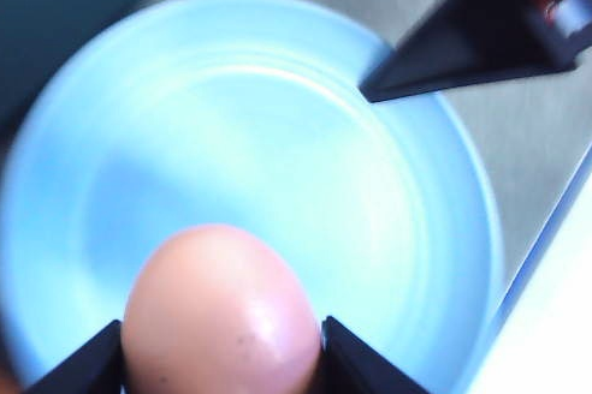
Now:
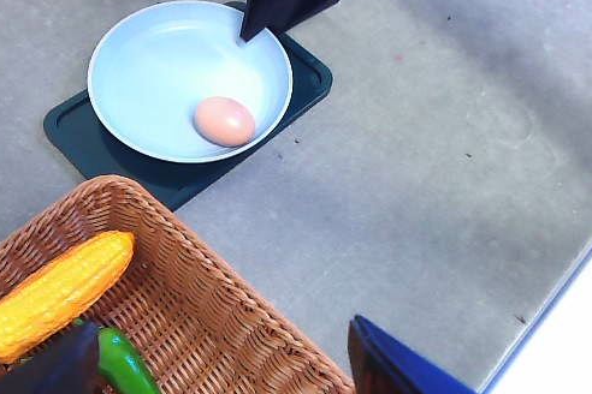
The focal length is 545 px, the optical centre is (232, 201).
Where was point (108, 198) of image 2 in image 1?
out of view
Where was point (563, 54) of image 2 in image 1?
out of view
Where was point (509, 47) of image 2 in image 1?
out of view
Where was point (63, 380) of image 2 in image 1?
on the gripper
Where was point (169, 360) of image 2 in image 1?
out of view
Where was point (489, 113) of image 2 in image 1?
out of view
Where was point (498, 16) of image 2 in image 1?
out of view
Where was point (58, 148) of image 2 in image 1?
out of view
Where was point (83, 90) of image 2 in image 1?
out of view
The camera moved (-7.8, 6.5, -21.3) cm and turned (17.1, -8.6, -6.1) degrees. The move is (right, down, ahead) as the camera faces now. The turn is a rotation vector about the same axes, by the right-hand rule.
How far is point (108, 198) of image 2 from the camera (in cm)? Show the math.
In image 1: out of view, so can't triangulate
Estimated depth ~ 45.2 cm
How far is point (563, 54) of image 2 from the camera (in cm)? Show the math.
In image 1: out of view, so can't triangulate
Estimated depth ~ 61.6 cm
